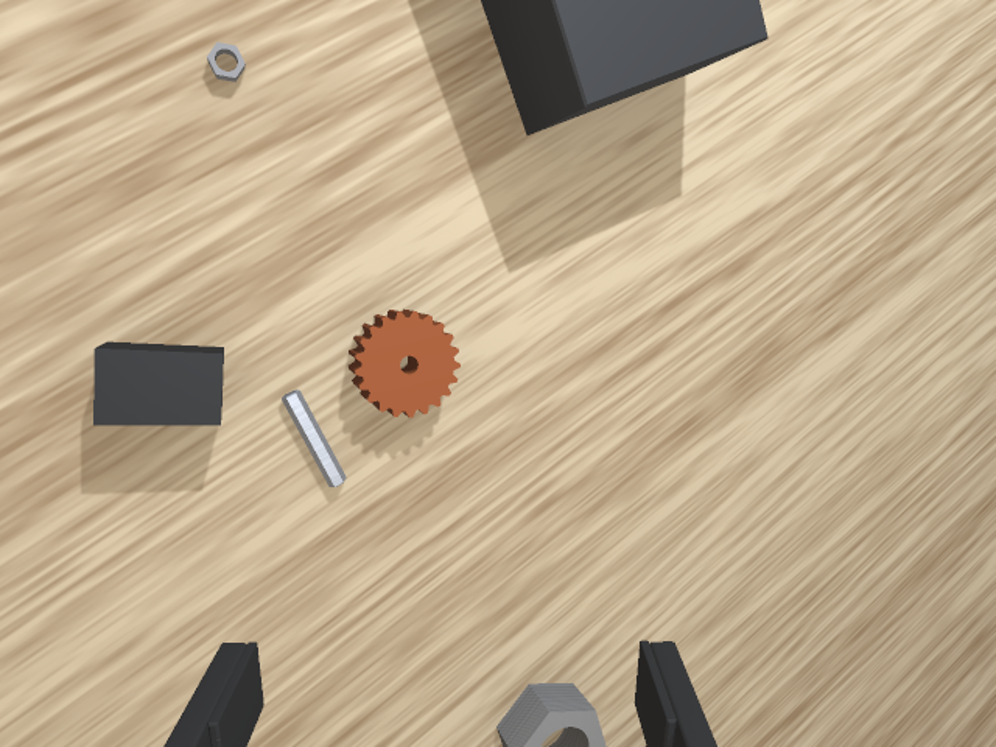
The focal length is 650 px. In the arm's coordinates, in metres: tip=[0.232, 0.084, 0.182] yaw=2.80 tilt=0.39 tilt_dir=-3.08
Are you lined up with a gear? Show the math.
Gear: at (419, 369)
Spot straight below the gripper: (370, 526)
Error right in the picture ≈ 0.016 m
Error up in the picture ≈ 0.061 m
Picture right, in the arm's axes = (cos(yaw), sin(yaw)) = (cos(2.80), sin(2.80)) = (-0.942, 0.335)
Picture up, in the arm's axes = (-sin(yaw), cos(yaw)) = (-0.335, -0.942)
Move = error right × picture right + error up × picture up = 0.016 × (-0.942, 0.335) + 0.061 × (-0.335, -0.942) = (-0.036, -0.052) m
New position = tip + move = (0.232, 0.084) + (-0.036, -0.052) = (0.196, 0.032) m
Distance to move = √((-0.036)² + (-0.052)²) = 0.063 m
Lined up (within 0.02 m)? 0.063 ≥ 0.02, so no
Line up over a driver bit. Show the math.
Driver bit: at (313, 438)
Spot straight below the gripper: (370, 526)
Error right in the picture ≈ -0.020 m
Error up in the picture ≈ 0.038 m
Picture right, in the arm's axes = (cos(yaw), sin(yaw)) = (cos(2.80), sin(2.80)) = (-0.942, 0.335)
Picture up, in the arm's axes = (-sin(yaw), cos(yaw)) = (-0.335, -0.942)
Move = error right × picture right + error up × picture up = -0.020 × (-0.942, 0.335) + 0.038 × (-0.335, -0.942) = (0.006, -0.042) m
New position = tip + move = (0.232, 0.084) + (0.006, -0.042) = (0.238, 0.042) m
Distance to move = √(0.006² + (-0.042)²) = 0.042 m
Lined up before the move (within 0.02 m)? 0.042 ≥ 0.02, so no
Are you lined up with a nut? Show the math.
Nut: at (551, 715)
Spot straight below the gripper: (370, 526)
Error right in the picture ≈ 0.068 m
Error up in the picture ≈ -0.082 m
Picture right, in the arm's axes = (cos(yaw), sin(yaw)) = (cos(2.80), sin(2.80)) = (-0.942, 0.335)
Picture up, in the arm's axes = (-sin(yaw), cos(yaw)) = (-0.335, -0.942)
Move = error right × picture right + error up × picture up = 0.068 × (-0.942, 0.335) + (-0.082) × (-0.335, -0.942) = (-0.037, 0.100) m
New position = tip + move = (0.232, 0.084) + (-0.037, 0.100) = (0.195, 0.184) m
Distance to move = √((-0.037)² + 0.100²) = 0.107 m
Lined up (within 0.02 m)? 0.107 ≥ 0.02, so no
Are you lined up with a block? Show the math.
Block: at (157, 385)
Spot straight below the gripper: (370, 526)
Error right in the picture ≈ -0.066 m
Error up in the picture ≈ 0.060 m
Picture right, in the arm's axes = (cos(yaw), sin(yaw)) = (cos(2.80), sin(2.80)) = (-0.942, 0.335)
Picture up, in the arm's axes = (-sin(yaw), cos(yaw)) = (-0.335, -0.942)
Move = error right × picture right + error up × picture up = -0.066 × (-0.942, 0.335) + 0.060 × (-0.335, -0.942) = (0.042, -0.079) m
New position = tip + move = (0.232, 0.084) + (0.042, -0.079) = (0.274, 0.005) m
Distance to move = √(0.042² + (-0.079)²) = 0.089 m
Lined up (within 0.02 m)? 0.089 ≥ 0.02, so no
